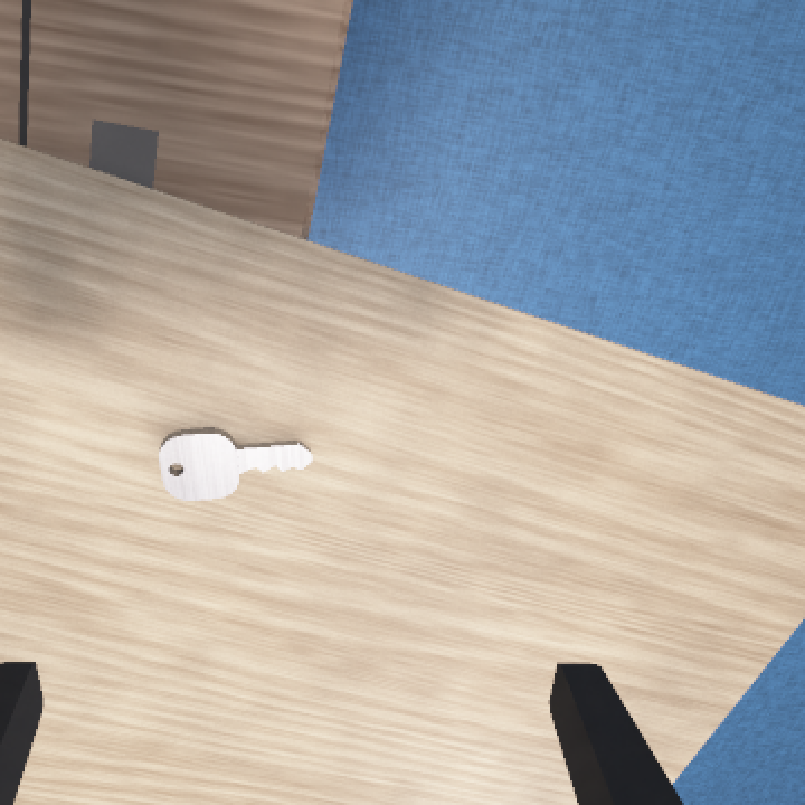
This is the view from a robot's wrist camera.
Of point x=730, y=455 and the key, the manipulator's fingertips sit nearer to the key.
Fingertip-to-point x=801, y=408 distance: 6.7 inches.
